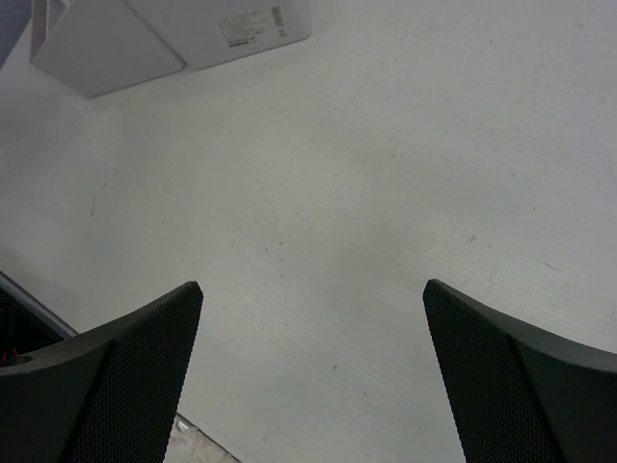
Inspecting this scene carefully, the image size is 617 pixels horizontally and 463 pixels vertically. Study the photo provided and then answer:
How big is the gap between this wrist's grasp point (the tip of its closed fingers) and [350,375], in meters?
0.202

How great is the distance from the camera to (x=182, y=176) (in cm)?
40.4

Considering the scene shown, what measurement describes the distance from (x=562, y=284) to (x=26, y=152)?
600mm

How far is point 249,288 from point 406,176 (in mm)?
180

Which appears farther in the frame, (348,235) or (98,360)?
(348,235)

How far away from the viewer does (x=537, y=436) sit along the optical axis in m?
0.076

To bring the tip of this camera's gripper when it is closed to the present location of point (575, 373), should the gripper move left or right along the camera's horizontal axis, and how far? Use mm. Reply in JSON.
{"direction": "right", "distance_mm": 47}

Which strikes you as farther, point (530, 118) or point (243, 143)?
point (243, 143)

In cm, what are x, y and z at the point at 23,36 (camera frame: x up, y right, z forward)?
(27.5, -40.0, 51.3)

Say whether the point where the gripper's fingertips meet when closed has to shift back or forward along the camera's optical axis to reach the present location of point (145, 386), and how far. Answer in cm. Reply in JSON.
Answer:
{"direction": "back", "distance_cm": 4.7}

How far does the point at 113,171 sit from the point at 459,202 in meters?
0.372

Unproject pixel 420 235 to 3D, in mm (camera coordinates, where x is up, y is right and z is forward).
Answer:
(1, 91, 330)

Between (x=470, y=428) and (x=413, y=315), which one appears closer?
(x=470, y=428)

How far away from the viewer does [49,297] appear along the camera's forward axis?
41.8 cm

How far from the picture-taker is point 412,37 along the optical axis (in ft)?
1.206

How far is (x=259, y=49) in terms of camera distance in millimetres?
403

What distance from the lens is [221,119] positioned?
40.5 centimetres

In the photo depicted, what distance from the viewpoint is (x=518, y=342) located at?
3.39 inches

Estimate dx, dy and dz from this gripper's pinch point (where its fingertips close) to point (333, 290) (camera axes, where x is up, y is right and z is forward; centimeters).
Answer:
(-3.0, 1.7, 19.1)

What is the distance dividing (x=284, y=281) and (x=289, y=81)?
206 mm

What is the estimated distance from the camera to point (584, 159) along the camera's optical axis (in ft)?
1.010

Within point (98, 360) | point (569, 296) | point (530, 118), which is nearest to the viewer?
point (98, 360)

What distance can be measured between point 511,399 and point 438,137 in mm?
293

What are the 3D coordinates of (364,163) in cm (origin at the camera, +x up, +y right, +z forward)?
(6.9, 4.6, 35.5)

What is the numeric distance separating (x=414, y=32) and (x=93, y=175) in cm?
38.3

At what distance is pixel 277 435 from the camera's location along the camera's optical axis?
328 millimetres

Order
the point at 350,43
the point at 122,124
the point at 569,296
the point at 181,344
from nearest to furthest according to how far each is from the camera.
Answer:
the point at 181,344 < the point at 569,296 < the point at 350,43 < the point at 122,124
